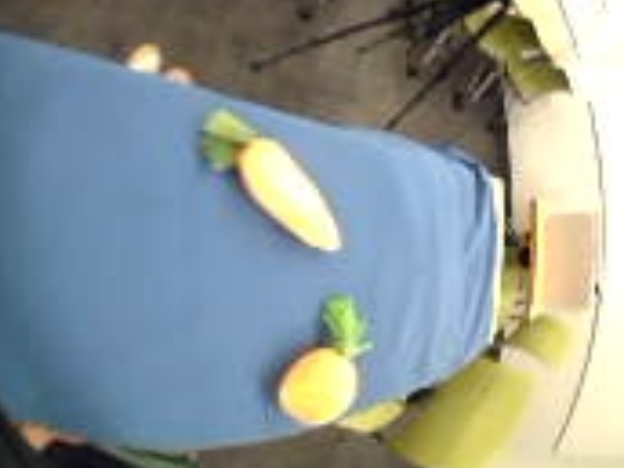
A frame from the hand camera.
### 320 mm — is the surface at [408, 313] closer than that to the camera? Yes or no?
no

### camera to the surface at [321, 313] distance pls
approximately 385 mm

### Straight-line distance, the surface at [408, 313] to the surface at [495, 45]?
approximately 1787 mm

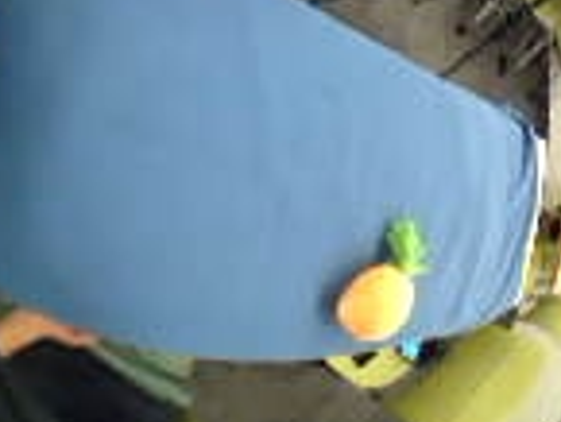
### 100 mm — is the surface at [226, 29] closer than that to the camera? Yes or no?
no

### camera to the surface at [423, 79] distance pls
approximately 401 mm

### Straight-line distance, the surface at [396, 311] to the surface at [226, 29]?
approximately 401 mm

